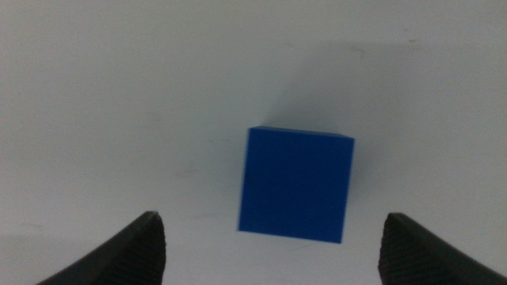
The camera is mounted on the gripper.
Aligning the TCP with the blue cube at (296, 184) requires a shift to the right.
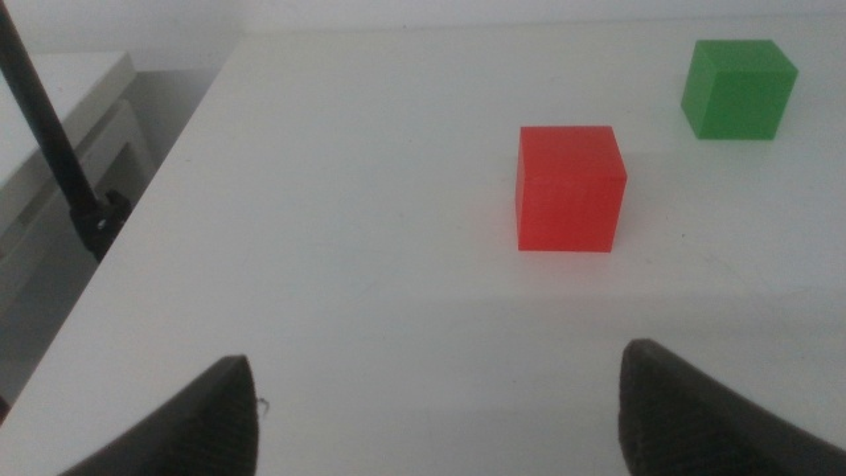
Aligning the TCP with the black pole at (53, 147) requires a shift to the left.
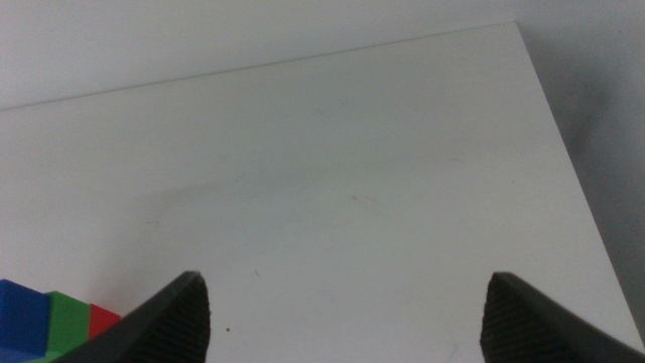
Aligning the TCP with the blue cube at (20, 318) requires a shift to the left.
